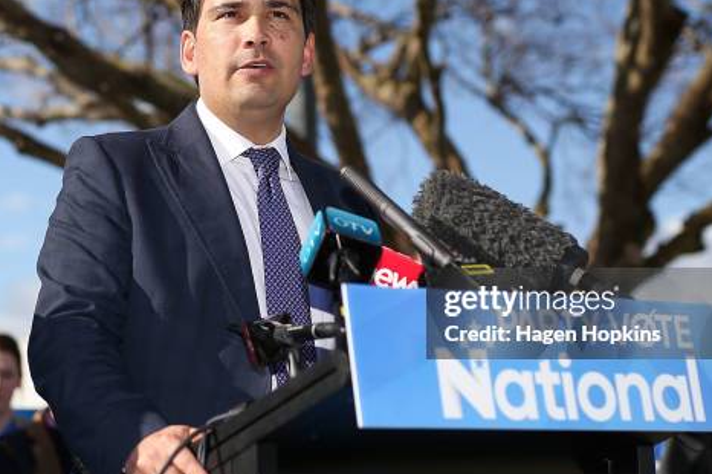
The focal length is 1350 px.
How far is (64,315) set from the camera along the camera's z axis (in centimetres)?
270

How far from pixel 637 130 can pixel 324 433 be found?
8883 mm

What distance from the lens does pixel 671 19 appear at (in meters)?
10.6

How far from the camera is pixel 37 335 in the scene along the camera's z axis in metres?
2.73

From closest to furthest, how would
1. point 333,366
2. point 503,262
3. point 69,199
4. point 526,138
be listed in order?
1. point 333,366
2. point 503,262
3. point 69,199
4. point 526,138

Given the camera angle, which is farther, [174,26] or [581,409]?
[174,26]

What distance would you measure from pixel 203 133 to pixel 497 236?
0.98 metres

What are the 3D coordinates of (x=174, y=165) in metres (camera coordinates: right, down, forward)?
(-0.42, -0.16, 3.10)

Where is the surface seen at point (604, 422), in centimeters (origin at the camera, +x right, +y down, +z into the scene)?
(41, 30, 222)

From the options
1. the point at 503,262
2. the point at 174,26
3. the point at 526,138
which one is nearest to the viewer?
the point at 503,262

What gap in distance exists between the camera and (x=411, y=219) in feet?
8.18

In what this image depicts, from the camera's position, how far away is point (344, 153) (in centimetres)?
994

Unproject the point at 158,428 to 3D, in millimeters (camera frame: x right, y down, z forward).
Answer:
(-362, 351, 2473)

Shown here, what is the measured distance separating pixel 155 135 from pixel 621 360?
4.51ft

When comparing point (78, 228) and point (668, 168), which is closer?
point (78, 228)

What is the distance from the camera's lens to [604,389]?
226 centimetres

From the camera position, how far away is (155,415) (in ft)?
8.27

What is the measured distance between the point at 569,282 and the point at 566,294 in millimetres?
61

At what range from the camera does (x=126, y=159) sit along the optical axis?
120 inches

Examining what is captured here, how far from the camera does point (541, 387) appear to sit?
2.21 metres

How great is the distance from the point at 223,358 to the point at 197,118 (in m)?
0.75

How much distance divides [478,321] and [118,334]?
35.9 inches

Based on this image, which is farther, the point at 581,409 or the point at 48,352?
the point at 48,352
